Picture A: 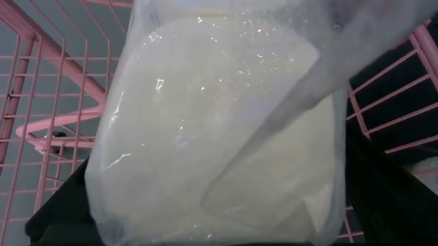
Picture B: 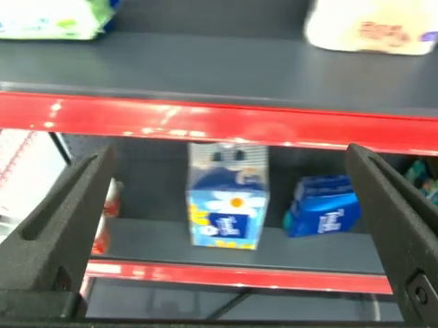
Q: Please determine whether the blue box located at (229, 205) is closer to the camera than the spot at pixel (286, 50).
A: No
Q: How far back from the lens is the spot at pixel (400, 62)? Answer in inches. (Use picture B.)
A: Around 14.8 inches
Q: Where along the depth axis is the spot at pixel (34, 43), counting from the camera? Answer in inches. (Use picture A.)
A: Around 11.2 inches
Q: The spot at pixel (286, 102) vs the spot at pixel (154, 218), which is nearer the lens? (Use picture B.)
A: The spot at pixel (286, 102)
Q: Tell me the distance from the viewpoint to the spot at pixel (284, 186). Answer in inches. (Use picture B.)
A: Around 27.9 inches
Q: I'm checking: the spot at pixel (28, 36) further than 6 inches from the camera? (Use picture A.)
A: Yes
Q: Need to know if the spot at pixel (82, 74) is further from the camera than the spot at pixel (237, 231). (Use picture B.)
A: No
